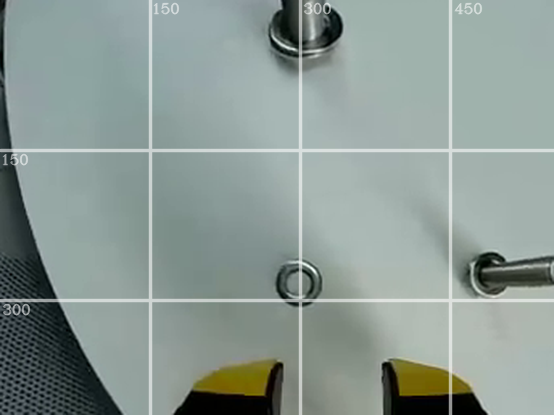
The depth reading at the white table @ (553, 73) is 159 millimeters.
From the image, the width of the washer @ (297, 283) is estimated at 20 millimeters.
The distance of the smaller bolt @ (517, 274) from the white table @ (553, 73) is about 146 millimeters.
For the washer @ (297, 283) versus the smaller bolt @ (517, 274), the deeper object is the washer.
